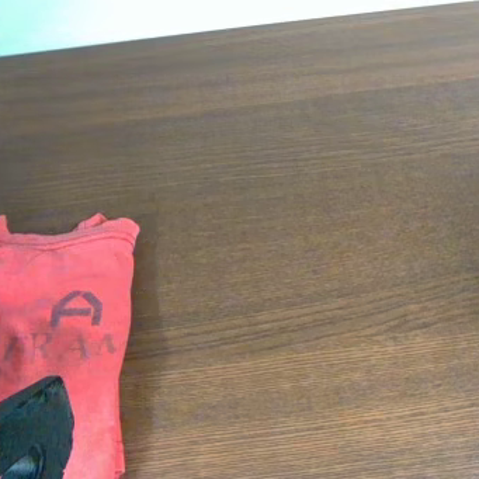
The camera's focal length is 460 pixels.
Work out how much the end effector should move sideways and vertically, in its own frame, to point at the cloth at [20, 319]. Left by 19.9 centimetres, then down by 12.6 centimetres
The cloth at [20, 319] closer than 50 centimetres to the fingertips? Yes
